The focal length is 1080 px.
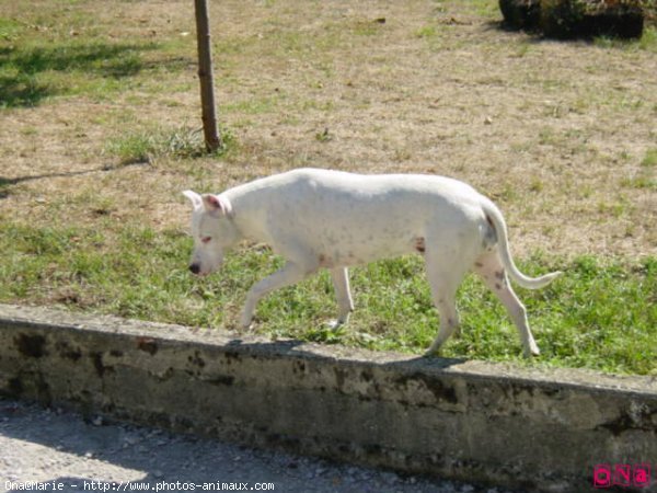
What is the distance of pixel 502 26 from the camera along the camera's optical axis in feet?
51.7

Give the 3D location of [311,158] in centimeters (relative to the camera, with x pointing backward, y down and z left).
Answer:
(-973, -79, 15)

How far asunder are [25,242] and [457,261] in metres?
3.84

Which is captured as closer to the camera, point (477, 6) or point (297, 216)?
point (297, 216)

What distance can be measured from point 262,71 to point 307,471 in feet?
29.7

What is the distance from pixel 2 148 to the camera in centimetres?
1044

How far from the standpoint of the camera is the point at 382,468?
5285mm

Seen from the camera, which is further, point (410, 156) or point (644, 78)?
point (644, 78)

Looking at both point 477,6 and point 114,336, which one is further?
point 477,6

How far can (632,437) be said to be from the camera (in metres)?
4.75

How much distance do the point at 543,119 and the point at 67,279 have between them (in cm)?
555

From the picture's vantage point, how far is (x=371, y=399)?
5250 millimetres

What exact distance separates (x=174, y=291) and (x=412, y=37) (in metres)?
9.42

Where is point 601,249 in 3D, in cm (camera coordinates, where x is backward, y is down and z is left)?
(-733, 2, -186)

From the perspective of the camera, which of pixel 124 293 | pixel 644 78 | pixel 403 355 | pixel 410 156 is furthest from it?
pixel 644 78

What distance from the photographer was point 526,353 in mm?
5648

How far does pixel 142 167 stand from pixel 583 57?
6.40m

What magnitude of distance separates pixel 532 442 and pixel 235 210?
198 cm

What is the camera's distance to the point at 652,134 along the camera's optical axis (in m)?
10.1

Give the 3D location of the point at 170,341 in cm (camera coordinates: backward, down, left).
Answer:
(-563, 49, 83)

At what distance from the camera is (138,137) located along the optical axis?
10.5 m

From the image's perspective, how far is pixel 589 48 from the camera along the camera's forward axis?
14008 mm

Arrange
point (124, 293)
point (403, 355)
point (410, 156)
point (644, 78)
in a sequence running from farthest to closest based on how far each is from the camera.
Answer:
1. point (644, 78)
2. point (410, 156)
3. point (124, 293)
4. point (403, 355)
